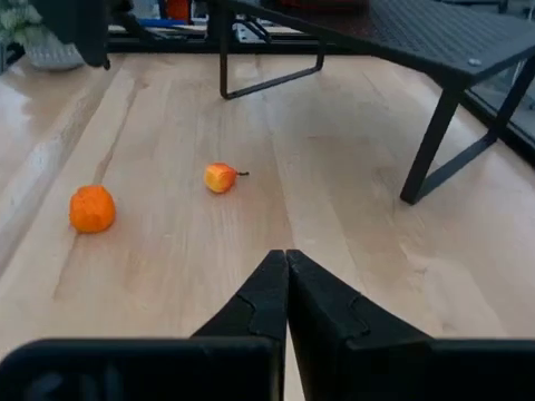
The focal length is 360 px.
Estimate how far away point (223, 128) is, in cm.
46.6
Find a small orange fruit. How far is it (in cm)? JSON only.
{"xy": [91, 201], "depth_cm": 30.6}
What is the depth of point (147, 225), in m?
0.327
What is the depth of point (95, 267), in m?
0.288
